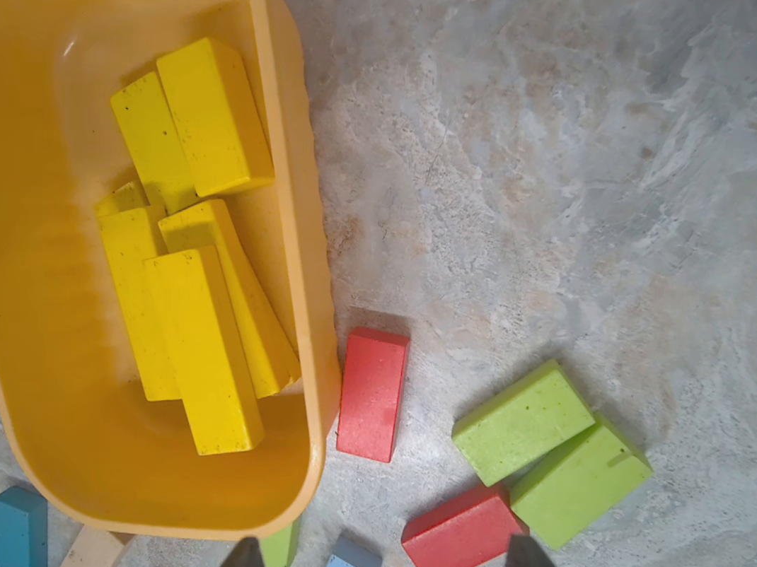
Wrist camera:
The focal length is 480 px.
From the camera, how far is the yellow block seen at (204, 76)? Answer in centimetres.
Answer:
Around 20.5 cm
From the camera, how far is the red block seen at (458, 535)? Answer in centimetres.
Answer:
Around 24.2 cm
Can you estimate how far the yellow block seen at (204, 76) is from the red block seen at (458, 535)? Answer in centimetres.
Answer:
Around 23.6 cm
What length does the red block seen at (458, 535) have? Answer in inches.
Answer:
Around 2.3 in
